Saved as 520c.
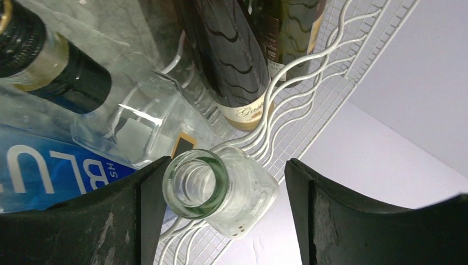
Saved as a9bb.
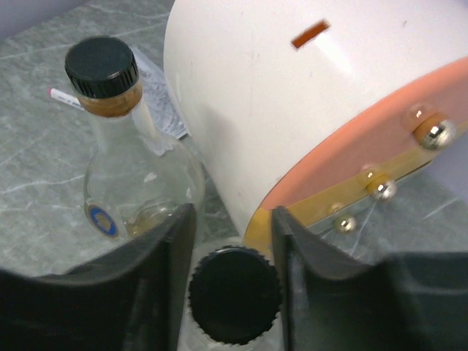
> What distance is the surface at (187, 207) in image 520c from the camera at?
The surface at (187, 207) in image 520c sits 9.7 centimeters from the camera.
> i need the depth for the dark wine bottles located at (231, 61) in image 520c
The camera sees the dark wine bottles located at (231, 61) in image 520c at a depth of 20.6 centimeters.
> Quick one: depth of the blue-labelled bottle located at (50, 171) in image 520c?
Looking through the camera, the blue-labelled bottle located at (50, 171) in image 520c is about 13.7 centimeters away.
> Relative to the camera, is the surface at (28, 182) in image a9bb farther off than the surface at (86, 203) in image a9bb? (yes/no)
Yes
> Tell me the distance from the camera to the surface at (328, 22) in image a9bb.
The surface at (328, 22) in image a9bb appears at a camera distance of 17.2 centimeters.
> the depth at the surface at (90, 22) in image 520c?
The picture puts the surface at (90, 22) in image 520c at a depth of 15.4 centimeters.
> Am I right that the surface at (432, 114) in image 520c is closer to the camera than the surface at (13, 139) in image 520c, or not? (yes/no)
No
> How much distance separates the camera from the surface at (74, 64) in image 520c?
Looking through the camera, the surface at (74, 64) in image 520c is about 10.3 centimeters away.
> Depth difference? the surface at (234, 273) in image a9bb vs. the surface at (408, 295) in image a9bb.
The depth gap between the surface at (408, 295) in image a9bb and the farther surface at (234, 273) in image a9bb is 5.9 centimeters.
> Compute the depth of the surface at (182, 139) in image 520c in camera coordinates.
The surface at (182, 139) in image 520c sits 18.3 centimeters from the camera.
